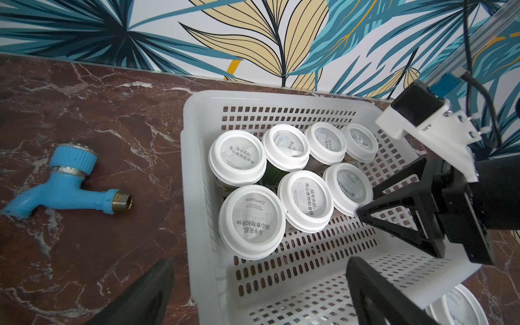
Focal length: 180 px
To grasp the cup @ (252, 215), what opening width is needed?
Looks like 6.8 cm.

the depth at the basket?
Approximately 23.4 cm.

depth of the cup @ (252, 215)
I'd estimate 19.5 cm.

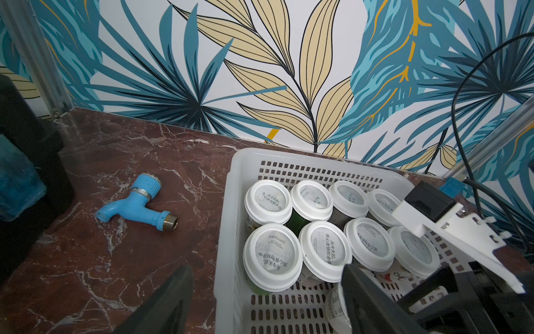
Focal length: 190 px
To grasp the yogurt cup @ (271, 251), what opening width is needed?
Looks like 6.9 cm.

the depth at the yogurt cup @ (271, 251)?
Approximately 22.8 cm.

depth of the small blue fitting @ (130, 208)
I'd estimate 27.6 cm.

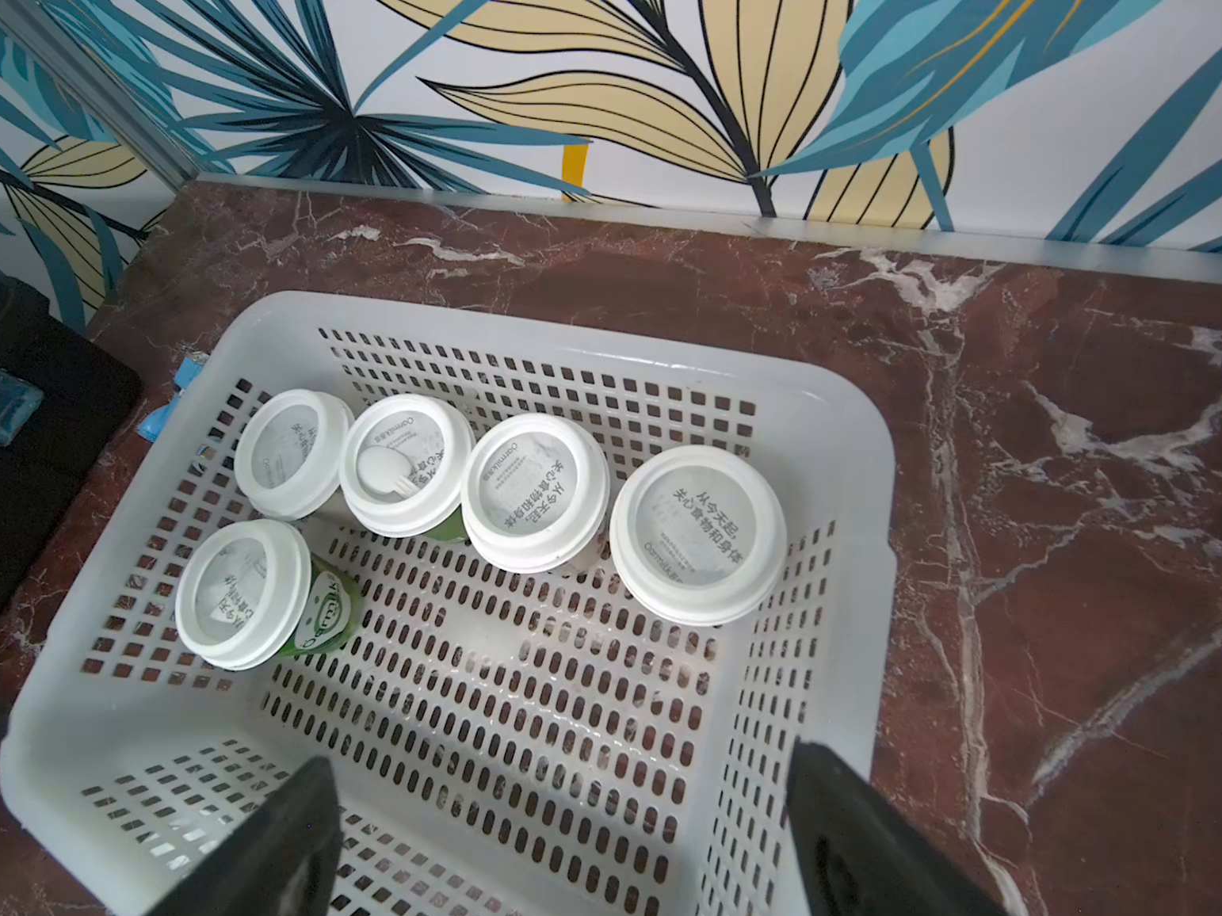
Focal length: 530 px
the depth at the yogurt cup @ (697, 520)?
Approximately 22.4 cm.

